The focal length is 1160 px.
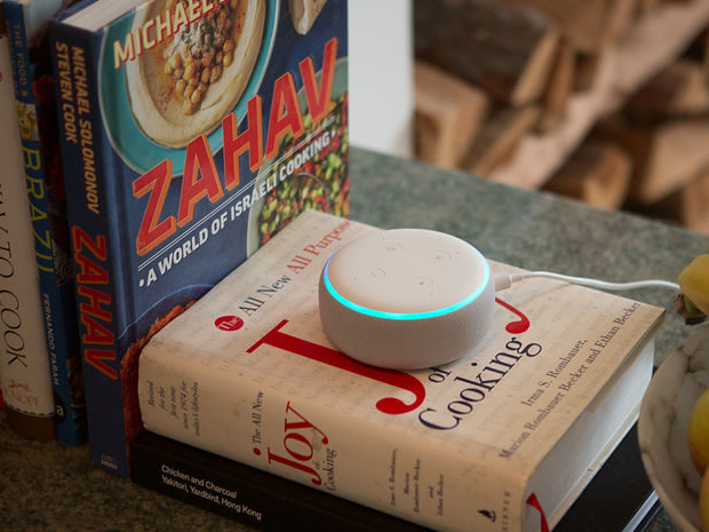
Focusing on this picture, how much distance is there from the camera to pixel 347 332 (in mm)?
646

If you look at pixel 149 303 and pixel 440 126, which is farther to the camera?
pixel 440 126

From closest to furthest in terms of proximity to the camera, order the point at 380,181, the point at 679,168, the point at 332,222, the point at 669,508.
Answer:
the point at 669,508, the point at 332,222, the point at 380,181, the point at 679,168

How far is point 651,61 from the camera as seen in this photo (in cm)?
185

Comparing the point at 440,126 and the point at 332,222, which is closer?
the point at 332,222

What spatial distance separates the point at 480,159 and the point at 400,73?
1.21 ft

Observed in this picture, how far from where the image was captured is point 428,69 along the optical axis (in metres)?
1.54

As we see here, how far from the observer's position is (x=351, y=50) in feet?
3.69

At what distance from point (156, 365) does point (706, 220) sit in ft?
5.71

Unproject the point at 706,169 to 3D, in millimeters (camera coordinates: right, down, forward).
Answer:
(664, -182, 2159)

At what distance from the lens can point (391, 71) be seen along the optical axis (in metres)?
1.20

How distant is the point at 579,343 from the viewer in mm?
668

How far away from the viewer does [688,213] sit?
215 centimetres

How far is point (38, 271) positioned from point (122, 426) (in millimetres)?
102

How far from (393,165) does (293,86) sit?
30cm

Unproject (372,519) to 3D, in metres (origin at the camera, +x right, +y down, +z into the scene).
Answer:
(0.01, 0.14, 0.62)

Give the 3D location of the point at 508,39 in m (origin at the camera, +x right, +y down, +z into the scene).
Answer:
(0.21, -0.30, 1.54)

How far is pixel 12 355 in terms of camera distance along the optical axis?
2.35 ft

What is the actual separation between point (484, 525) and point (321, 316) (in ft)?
0.50

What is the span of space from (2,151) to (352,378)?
23 centimetres

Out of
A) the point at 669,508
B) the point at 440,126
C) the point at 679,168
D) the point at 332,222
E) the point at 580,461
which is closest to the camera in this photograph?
the point at 669,508

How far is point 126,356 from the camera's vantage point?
673 millimetres

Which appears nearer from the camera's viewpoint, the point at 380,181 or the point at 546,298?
the point at 546,298
